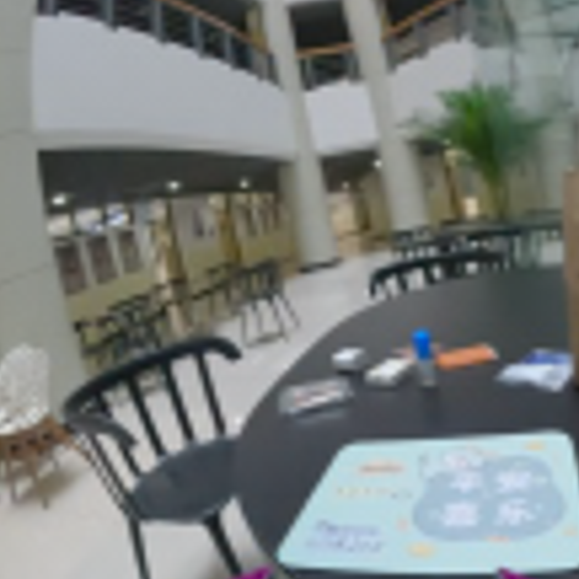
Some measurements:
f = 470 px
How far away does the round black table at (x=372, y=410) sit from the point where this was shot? About 63 cm from the camera.
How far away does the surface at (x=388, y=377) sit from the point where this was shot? About 70 cm from the camera.
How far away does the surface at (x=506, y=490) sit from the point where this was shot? About 36 cm from the camera.
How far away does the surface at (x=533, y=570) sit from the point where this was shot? About 25 cm from the camera.
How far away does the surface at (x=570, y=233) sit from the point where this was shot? About 49 cm from the camera.
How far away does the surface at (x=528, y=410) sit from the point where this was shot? About 50 cm from the camera.
